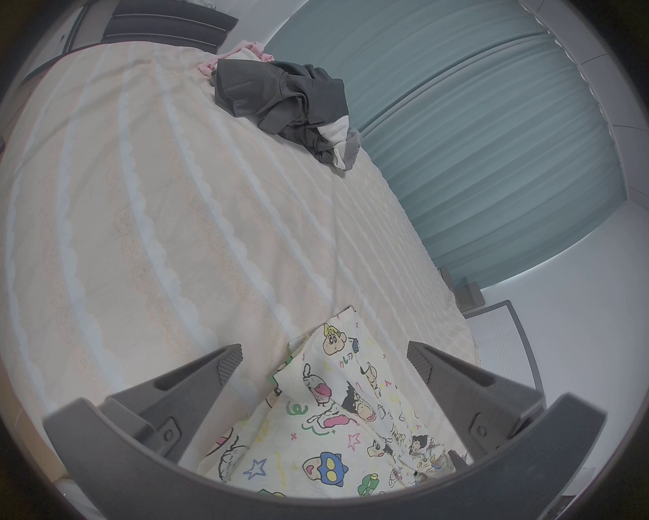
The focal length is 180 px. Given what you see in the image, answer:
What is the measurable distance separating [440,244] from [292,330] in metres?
1.578

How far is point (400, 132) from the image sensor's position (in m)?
1.089

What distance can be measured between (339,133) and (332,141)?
27 mm

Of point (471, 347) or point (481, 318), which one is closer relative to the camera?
point (471, 347)

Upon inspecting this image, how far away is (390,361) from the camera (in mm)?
288

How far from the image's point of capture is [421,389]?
33.3 cm

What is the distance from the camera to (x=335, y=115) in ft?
1.097

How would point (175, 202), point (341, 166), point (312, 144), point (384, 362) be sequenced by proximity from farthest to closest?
point (341, 166), point (312, 144), point (384, 362), point (175, 202)

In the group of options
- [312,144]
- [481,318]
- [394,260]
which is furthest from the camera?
[481,318]

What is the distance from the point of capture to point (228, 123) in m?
0.239

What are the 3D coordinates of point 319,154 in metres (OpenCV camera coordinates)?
(-0.011, -0.278, 0.421)

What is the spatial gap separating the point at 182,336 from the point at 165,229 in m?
0.097

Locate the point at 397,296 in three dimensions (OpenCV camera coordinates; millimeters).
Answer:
(189, 91, 423)

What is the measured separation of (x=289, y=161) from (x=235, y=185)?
16.2 centimetres

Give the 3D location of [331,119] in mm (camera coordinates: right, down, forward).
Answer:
(18, -320, 332)

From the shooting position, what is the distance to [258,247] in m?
0.197

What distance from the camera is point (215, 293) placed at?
0.470 feet

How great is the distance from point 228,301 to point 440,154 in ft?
5.078

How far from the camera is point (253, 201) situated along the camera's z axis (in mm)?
218

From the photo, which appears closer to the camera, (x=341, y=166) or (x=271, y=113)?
(x=271, y=113)

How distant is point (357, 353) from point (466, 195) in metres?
1.484

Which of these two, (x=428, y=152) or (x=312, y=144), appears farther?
(x=428, y=152)

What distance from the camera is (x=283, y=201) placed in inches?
10.26
